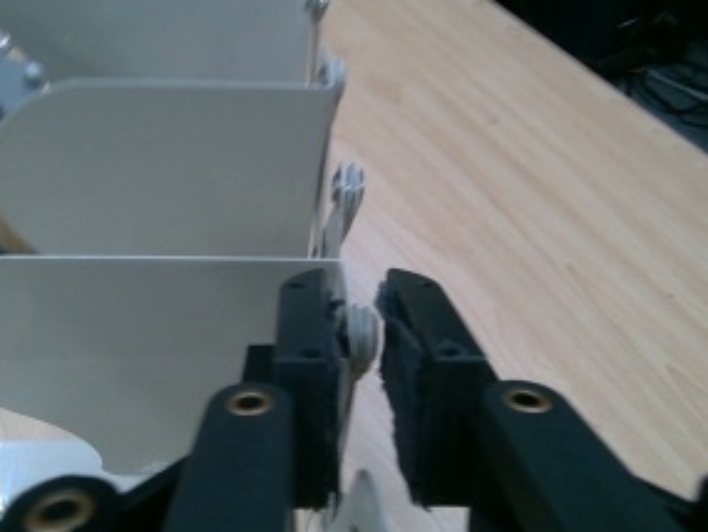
Kindly provide the distance between the point at <485, 157> and the rack rivet seen at <358, 334>. [centimetres] 31.4
Along the viewing direction, how far away is the point at <485, 157>? [centimetres] 38.4
Give me the range from the camera to the point at <684, 473>. [centimetres] 26.1
Tell me which of the rack rivet seen at <358, 334> and the point at <704, 309> sits nearer to the lens. rack rivet seen at <358, 334>
What's the z-distance of the point at <512, 466> from the camera? [centimetres] 6.1
From the camera, how far is the point at <445, 128>? [centimetres] 40.0
Distance from camera to the point at <624, 192>: does it exceed 20 centimetres? yes
